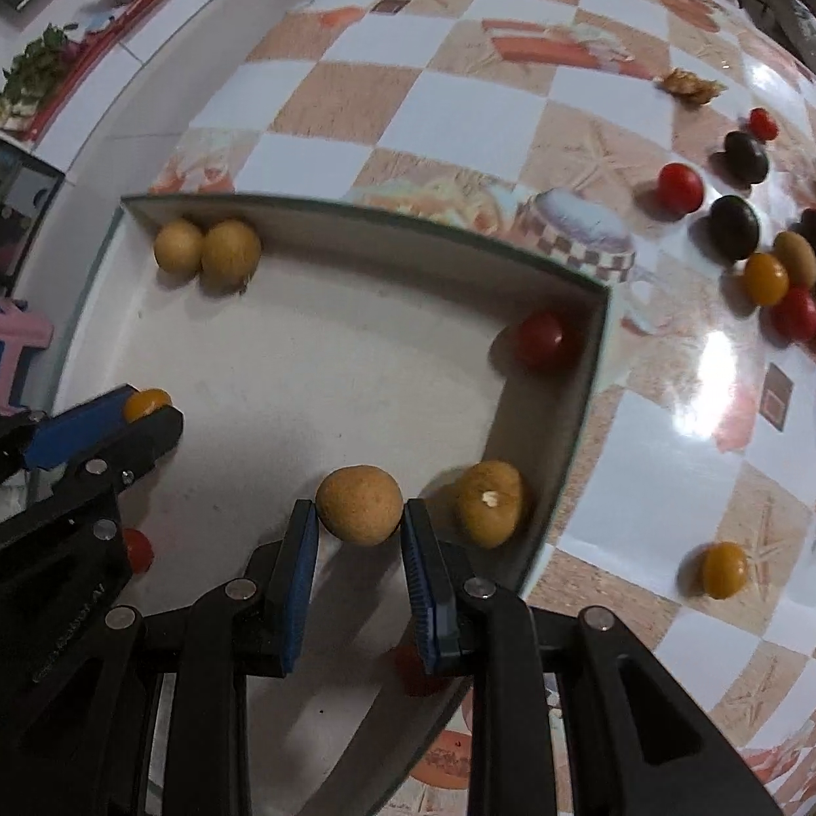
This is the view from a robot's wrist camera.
If someone looked at this image through the back of the sheet, on which side of the tan fruit at <358, 501> would they see the glossy red tomato at <139, 548>, left or right? Right.
Would moving the gripper leftward in the image take it from the glossy red tomato at <139, 548> toward the tan fruit at <358, 501>? No.
